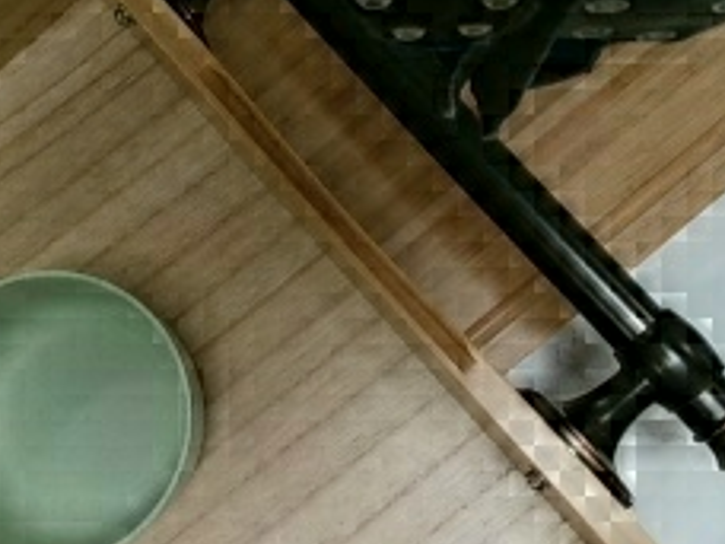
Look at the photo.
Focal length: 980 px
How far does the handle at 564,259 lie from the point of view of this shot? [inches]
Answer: 14.0 in
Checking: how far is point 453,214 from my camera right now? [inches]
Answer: 17.1 in
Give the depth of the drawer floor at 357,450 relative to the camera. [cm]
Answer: 40.4 cm
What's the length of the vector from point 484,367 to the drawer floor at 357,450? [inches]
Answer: 4.0 in
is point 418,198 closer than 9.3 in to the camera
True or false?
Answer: false
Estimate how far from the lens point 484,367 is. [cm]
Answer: 32.3 cm
